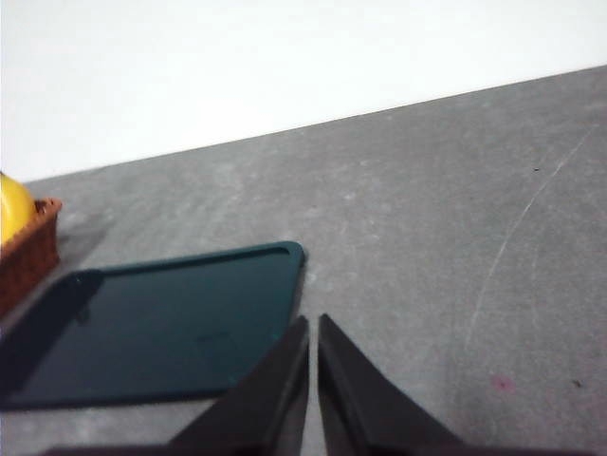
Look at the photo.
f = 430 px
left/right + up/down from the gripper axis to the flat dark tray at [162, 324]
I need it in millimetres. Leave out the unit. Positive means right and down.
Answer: (-122, 129)
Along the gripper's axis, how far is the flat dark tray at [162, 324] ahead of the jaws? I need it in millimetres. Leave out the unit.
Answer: 194
